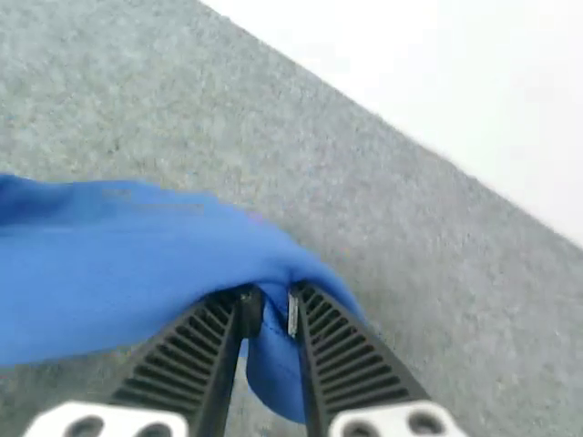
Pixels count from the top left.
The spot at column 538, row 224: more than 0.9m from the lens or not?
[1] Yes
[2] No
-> [2] No
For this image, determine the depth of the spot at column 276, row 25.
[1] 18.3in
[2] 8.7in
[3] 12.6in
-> [1] 18.3in
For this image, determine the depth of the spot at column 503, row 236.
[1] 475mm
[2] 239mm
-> [1] 475mm
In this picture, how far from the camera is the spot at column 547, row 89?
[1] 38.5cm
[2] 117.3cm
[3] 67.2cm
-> [1] 38.5cm
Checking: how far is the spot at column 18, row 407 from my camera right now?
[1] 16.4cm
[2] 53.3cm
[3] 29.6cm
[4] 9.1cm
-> [3] 29.6cm
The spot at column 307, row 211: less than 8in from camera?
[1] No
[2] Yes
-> [1] No
